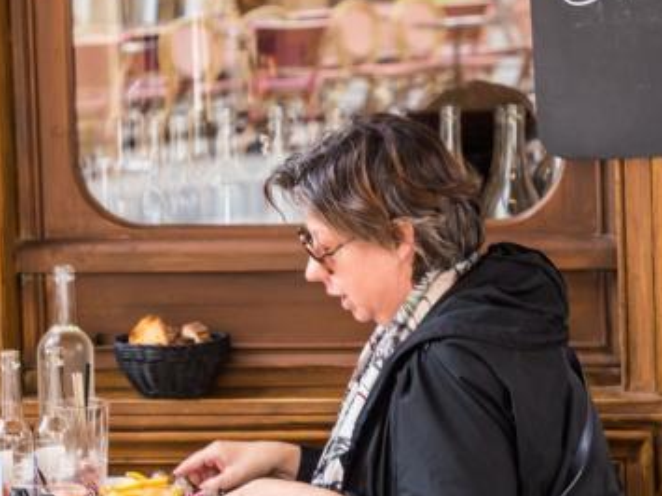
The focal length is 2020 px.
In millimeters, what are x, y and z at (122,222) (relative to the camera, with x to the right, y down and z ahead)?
(-445, -54, 4287)

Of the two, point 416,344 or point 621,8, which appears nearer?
point 416,344

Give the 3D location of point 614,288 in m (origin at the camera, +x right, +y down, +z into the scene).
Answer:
(0.57, 0.08, 4.08)

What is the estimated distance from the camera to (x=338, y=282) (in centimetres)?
319

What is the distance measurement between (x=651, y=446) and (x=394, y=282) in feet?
3.11

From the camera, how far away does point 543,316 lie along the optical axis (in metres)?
3.07

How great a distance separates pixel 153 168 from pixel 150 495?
1322mm

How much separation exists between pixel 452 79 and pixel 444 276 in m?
2.70

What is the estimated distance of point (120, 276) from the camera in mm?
4256

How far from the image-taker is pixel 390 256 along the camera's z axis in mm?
3151

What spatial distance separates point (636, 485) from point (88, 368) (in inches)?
42.2

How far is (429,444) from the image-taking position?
2917 millimetres

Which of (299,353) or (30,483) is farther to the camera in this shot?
(299,353)

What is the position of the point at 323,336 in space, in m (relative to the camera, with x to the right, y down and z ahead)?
(-0.02, 0.18, 4.22)

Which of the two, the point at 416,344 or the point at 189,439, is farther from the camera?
the point at 189,439

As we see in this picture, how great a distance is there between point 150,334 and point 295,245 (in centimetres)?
36

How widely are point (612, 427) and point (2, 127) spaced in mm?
1380

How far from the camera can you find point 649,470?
12.8 feet

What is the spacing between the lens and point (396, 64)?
5874mm

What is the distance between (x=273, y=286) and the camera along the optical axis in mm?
4223

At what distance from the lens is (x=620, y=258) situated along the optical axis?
13.0 ft
